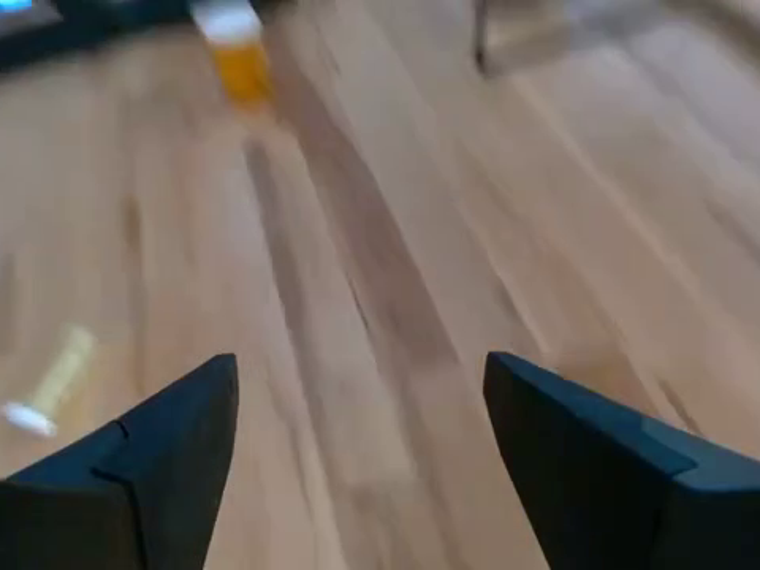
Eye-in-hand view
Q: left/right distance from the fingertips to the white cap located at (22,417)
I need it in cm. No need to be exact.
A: left: 18 centimetres
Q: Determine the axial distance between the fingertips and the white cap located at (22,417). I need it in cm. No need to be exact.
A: 15 centimetres
